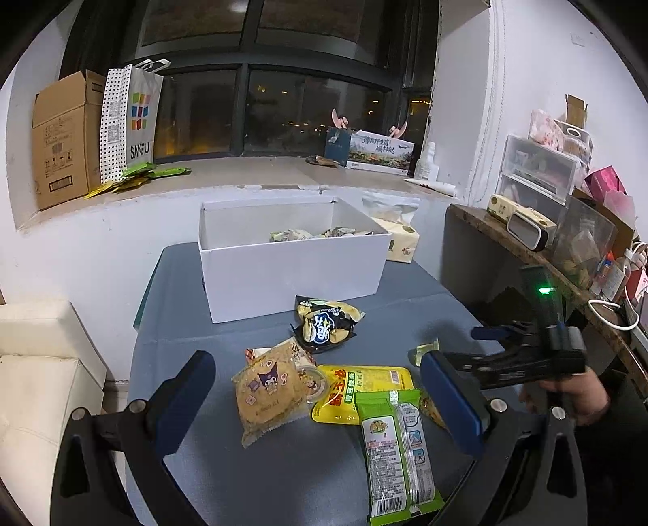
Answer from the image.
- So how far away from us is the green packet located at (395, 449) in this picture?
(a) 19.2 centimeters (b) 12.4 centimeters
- (a) 19.2 centimeters
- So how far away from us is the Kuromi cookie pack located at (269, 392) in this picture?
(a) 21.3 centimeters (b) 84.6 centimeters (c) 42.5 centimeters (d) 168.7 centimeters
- (a) 21.3 centimeters
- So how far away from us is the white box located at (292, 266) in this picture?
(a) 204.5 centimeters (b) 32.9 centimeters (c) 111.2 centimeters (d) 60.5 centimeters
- (b) 32.9 centimeters
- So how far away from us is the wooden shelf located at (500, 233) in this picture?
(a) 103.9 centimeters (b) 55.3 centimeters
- (b) 55.3 centimeters
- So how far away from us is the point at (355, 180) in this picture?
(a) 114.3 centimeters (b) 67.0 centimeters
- (b) 67.0 centimeters
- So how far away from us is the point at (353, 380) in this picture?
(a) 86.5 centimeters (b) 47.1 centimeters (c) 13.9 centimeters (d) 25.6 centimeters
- (d) 25.6 centimeters
